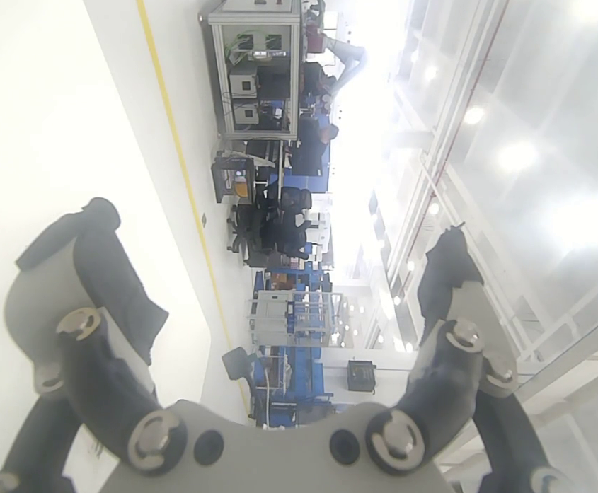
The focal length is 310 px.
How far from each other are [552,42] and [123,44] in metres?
5.842

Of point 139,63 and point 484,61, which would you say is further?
point 484,61

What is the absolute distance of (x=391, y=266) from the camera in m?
8.104

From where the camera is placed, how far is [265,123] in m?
3.516

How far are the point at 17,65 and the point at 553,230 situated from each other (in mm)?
5948

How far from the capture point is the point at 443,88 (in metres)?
6.608

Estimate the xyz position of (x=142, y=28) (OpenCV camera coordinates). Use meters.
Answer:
(-0.918, -1.282, 1.711)

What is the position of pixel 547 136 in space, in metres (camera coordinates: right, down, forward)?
(3.625, -1.648, 4.686)

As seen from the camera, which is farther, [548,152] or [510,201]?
[510,201]

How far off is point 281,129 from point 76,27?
3.341m

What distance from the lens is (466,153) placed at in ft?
20.824

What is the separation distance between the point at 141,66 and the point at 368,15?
7172 mm

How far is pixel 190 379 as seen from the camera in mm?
864

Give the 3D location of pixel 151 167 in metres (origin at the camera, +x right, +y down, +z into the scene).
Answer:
(-0.937, -0.509, 1.913)

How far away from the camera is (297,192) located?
14.253ft

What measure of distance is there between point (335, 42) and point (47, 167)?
374.0cm

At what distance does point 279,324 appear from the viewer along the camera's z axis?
6805 millimetres

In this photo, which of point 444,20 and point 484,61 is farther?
point 444,20

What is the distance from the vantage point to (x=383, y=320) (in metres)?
7.922

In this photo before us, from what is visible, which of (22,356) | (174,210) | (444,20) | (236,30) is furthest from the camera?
(444,20)

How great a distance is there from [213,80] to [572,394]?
22.970 ft

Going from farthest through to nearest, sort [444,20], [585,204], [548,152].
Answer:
1. [444,20]
2. [548,152]
3. [585,204]

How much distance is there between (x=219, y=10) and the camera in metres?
2.789
